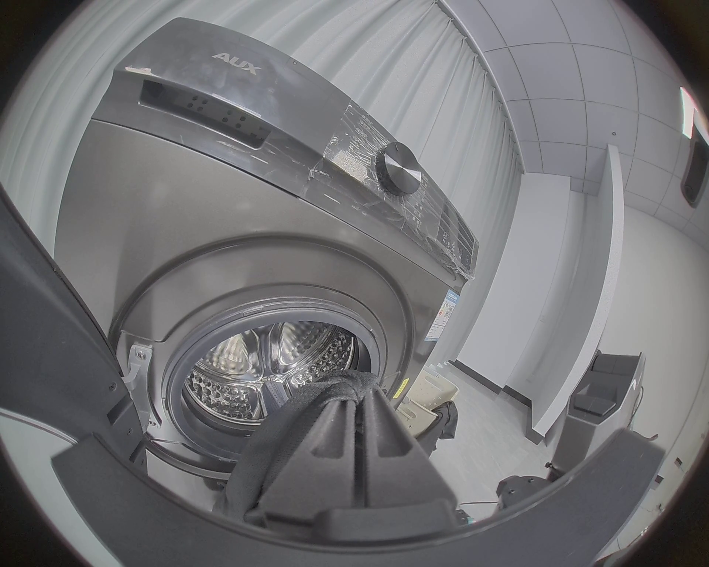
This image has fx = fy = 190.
From the viewpoint of this photo, the point at <491, 160> is 53.0 inches away.
Looking at the point at <188, 312> and the point at <403, 289>, the one further back is the point at <403, 289>.
The estimated depth of the point at <417, 345> from the camera is 14.1 inches.
From the look of it, the point at <242, 264> is 6.3 inches from the camera.
Measured from the camera, the closer of the point at <509, 287> and the point at <315, 124> is the point at <315, 124>.
Measured point to point, the point at <315, 124> and the point at <188, 312> are 8.1 inches apart.
